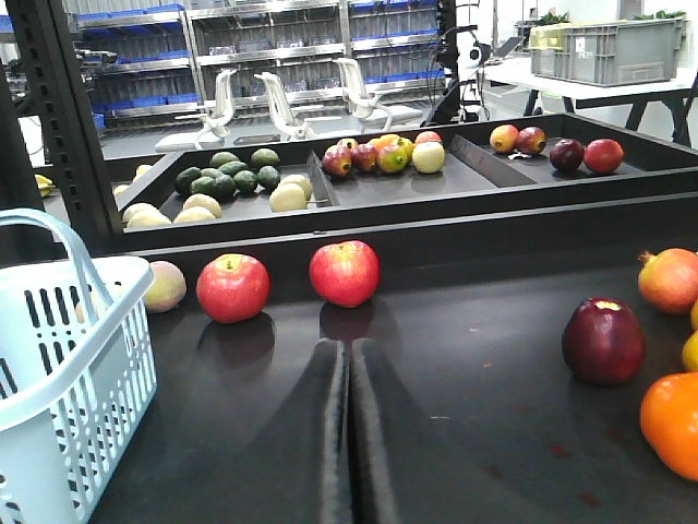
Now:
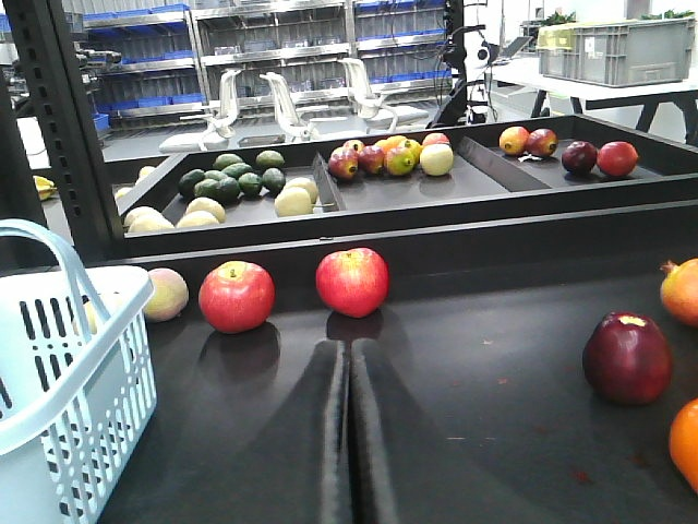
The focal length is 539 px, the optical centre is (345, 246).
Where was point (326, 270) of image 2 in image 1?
[319, 262]
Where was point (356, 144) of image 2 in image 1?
[349, 142]
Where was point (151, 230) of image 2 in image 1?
[149, 225]
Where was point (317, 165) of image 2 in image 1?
[312, 163]
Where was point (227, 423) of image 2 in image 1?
[224, 405]
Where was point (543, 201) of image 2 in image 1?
[530, 196]
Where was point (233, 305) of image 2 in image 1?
[230, 295]
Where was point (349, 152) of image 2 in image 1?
[343, 150]
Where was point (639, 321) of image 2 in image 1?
[614, 306]
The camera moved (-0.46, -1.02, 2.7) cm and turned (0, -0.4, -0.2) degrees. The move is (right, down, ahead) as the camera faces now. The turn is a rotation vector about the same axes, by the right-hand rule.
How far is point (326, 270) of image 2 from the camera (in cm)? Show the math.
In image 1: (319, 262)
Lens distortion: small
With the camera's turn undone = (319, 262) rotated by (0, 0.4, 0.2) degrees = (323, 262)
Shift in y = 262 - 270 = -8 px, too small to triangulate
Estimated depth ~ 72.0 cm
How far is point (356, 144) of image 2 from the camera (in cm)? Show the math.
In image 1: (349, 142)
Lens distortion: small
With the camera's turn undone = (349, 142) rotated by (0, 0.4, 0.2) degrees = (353, 142)
Shift in x = 353 - 356 = -3 px, too small to triangulate
Estimated depth ~ 150.5 cm
